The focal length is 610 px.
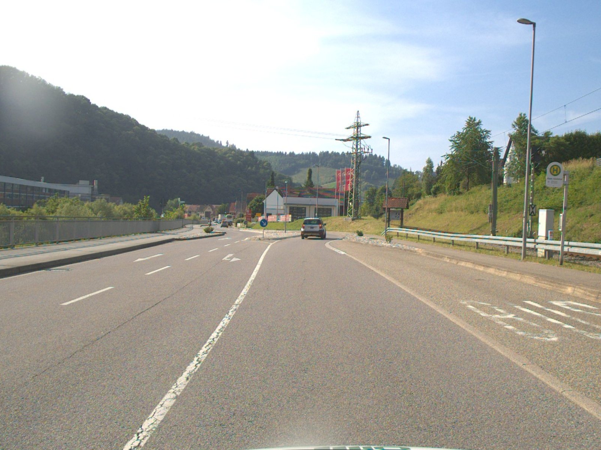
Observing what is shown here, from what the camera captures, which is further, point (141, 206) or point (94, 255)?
point (141, 206)

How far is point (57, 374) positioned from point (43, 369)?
0.19 metres

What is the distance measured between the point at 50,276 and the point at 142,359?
33.8ft

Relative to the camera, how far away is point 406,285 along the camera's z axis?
13.6m

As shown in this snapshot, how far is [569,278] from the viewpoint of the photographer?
13209mm

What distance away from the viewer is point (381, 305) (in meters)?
10.7

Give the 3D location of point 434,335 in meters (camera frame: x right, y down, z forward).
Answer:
(1.80, 1.42, 8.07)

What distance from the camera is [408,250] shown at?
27.7 meters

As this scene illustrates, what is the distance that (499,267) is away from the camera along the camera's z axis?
17370mm

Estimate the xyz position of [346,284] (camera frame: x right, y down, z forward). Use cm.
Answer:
(108, 131, 1400)

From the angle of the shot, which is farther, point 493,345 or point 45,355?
point 493,345

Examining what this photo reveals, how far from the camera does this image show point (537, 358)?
6.59 m

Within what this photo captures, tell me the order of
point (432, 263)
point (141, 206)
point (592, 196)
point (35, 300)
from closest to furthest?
point (35, 300), point (432, 263), point (592, 196), point (141, 206)

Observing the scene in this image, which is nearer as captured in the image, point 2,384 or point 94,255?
point 2,384

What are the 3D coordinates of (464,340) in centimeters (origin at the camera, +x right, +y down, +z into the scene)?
(211, 143, 775)

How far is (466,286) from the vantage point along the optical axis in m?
13.5

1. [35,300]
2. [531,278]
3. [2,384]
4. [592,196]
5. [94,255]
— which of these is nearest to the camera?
[2,384]

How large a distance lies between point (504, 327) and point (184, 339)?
4.38 m

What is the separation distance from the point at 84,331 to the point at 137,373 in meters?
2.59

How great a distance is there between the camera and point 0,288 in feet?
43.2

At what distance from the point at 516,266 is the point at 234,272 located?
7.88 m

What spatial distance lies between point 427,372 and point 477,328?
262cm

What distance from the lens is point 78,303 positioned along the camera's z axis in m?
10.9
